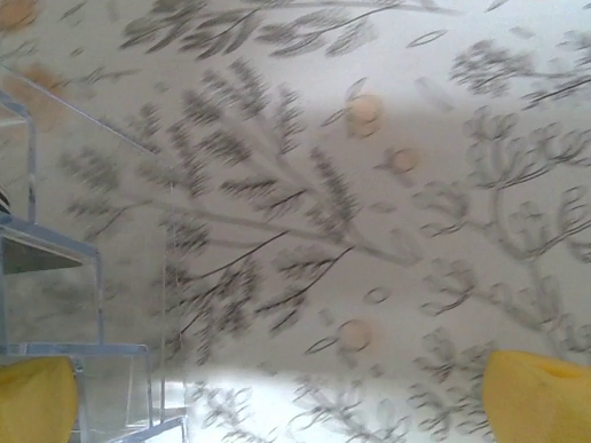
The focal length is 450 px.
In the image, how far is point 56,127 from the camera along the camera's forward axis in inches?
5.98

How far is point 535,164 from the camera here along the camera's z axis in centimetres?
13.4

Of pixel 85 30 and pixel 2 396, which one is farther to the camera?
pixel 85 30

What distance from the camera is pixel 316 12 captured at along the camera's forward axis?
0.15 m

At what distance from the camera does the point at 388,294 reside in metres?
0.14

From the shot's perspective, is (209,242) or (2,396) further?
(209,242)

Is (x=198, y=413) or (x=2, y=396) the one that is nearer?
(x=2, y=396)

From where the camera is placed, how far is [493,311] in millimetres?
131

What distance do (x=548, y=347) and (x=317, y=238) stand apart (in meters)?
0.07

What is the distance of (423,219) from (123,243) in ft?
0.31

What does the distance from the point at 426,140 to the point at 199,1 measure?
0.09 meters

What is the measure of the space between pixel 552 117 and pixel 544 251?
40 millimetres

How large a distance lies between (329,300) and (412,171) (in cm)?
4.7

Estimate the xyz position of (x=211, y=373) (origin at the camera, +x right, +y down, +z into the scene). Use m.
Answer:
(-0.026, 0.047, 0.138)

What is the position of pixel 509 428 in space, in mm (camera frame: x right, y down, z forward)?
(42, 41, 92)

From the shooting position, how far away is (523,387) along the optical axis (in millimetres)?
84

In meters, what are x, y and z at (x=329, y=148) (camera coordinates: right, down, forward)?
(0.011, -0.023, 0.141)

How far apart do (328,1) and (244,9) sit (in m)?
0.03

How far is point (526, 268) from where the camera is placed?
131 millimetres

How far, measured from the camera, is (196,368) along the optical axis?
139mm

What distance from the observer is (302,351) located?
0.446 feet
